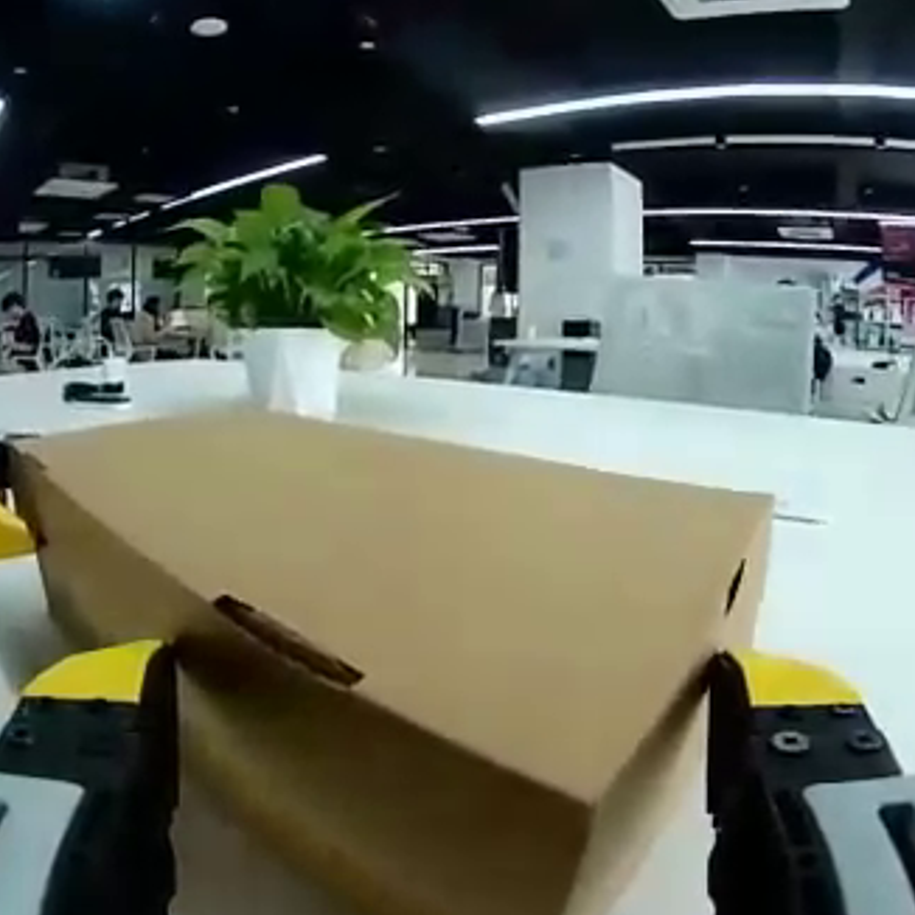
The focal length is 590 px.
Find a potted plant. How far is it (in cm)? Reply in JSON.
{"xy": [296, 279], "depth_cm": 78.0}
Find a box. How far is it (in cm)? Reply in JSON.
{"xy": [444, 646], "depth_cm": 9.9}
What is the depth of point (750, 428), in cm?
79.9
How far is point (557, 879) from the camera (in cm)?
6.5
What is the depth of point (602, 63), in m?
3.227
